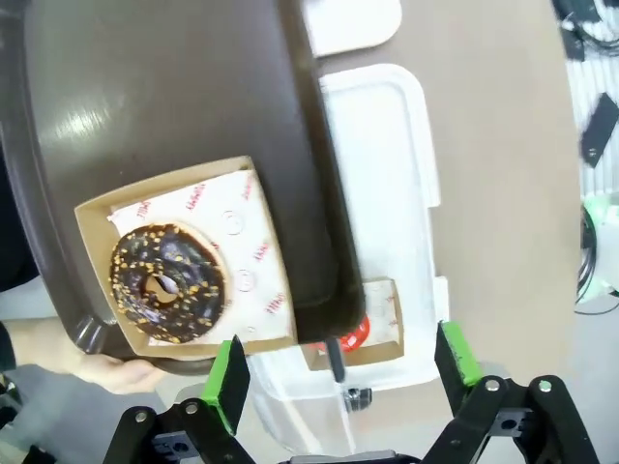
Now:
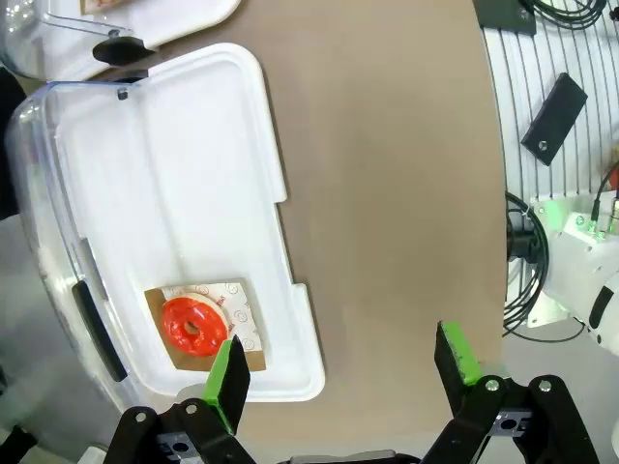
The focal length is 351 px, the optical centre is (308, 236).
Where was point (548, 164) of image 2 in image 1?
[594, 167]
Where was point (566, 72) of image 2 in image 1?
[605, 92]
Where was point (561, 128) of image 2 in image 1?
[603, 137]
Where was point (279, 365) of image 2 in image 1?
[411, 352]
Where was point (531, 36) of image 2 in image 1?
[581, 62]
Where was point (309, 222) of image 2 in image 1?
[448, 223]
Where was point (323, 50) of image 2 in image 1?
[463, 77]
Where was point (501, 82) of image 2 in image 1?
hidden
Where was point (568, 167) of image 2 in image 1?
[606, 168]
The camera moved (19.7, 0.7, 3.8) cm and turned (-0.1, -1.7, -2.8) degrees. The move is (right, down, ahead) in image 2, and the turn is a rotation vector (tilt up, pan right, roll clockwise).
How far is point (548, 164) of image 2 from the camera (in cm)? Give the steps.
Match in image 1: (594, 167)
Lens distortion: too large to triangulate
Depth by eye ~ 45.2 cm
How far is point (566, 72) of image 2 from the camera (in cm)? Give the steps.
Match in image 1: (605, 92)
Lens distortion: too large to triangulate
Depth by eye ~ 41.2 cm
